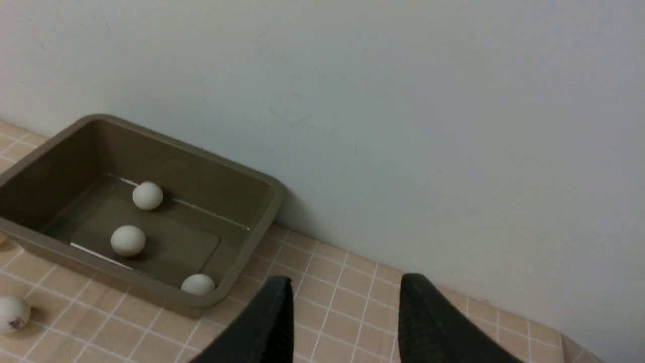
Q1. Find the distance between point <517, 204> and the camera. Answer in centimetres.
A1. 57.2 cm.

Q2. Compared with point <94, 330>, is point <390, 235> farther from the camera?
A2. yep

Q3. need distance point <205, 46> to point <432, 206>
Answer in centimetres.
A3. Around 35.0 cm.

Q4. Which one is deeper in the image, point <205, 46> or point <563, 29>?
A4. My answer is point <205, 46>.

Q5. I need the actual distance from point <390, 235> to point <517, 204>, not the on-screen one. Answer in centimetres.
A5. Estimated: 18.0 cm.

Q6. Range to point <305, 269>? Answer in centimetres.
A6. 66.0 cm from the camera.

